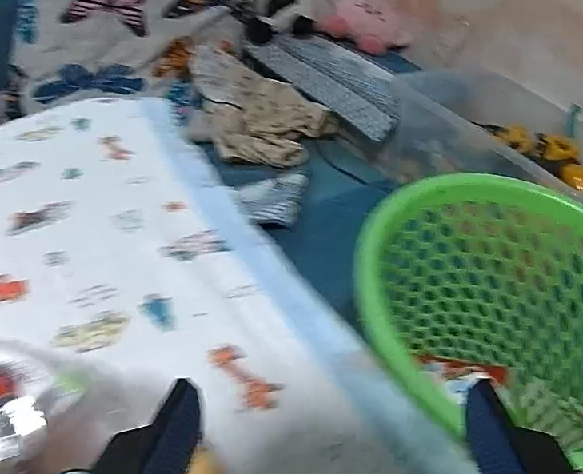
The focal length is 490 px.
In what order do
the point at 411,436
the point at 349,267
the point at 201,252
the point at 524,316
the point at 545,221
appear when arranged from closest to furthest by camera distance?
the point at 411,436
the point at 201,252
the point at 545,221
the point at 524,316
the point at 349,267

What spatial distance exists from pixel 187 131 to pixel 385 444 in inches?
36.19

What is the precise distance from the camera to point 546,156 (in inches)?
31.72

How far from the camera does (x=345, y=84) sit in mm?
1085

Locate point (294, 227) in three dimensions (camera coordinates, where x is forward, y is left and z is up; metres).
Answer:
(0.873, -0.006, 0.017)

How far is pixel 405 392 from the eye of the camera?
0.254 m

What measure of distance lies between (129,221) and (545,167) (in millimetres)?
738

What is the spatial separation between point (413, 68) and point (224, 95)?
0.445 meters

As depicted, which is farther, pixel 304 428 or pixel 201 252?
pixel 201 252

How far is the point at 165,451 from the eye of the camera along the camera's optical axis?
0.089 m

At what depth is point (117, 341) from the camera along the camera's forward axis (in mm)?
286

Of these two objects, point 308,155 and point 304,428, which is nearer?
point 304,428

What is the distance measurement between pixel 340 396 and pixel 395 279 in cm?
15.9

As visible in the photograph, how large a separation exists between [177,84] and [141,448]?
3.588ft

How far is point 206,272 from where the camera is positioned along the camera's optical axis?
0.340 m

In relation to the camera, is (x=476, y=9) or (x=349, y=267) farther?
(x=476, y=9)

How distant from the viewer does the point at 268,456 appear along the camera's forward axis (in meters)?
0.239

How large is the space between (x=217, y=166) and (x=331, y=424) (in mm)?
808

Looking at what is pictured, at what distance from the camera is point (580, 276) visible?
0.398 m

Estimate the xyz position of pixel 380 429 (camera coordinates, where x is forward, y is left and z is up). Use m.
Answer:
(0.257, -0.049, -0.107)

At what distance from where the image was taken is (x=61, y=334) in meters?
0.283

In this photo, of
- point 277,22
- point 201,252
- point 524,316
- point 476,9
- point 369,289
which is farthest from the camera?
point 277,22

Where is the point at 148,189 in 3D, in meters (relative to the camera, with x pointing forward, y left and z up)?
(0.411, 0.123, 0.041)
